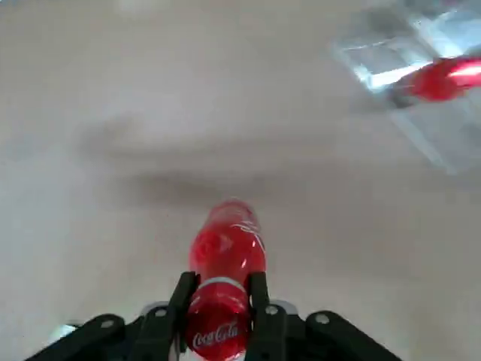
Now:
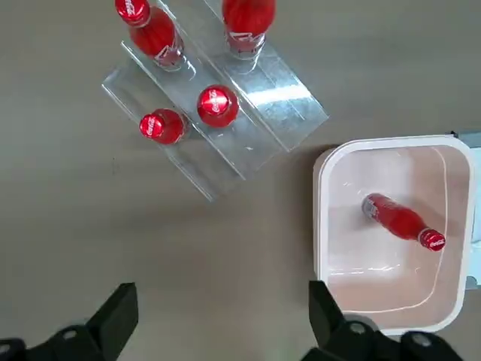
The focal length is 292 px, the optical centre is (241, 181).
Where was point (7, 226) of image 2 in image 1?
[213, 189]
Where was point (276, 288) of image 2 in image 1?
out of view
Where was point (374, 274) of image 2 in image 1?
out of view
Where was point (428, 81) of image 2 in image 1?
out of view
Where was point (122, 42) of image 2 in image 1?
out of view
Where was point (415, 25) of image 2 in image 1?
out of view
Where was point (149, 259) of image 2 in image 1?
[347, 233]
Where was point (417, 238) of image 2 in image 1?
out of view
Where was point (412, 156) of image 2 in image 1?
out of view
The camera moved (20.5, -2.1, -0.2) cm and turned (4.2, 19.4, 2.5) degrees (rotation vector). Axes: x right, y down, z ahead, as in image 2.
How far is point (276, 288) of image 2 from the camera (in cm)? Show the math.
In image 1: out of view, so can't triangulate
Depth: about 62.0 cm
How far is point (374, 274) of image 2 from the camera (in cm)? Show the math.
In image 1: out of view, so can't triangulate
Depth: about 60.9 cm
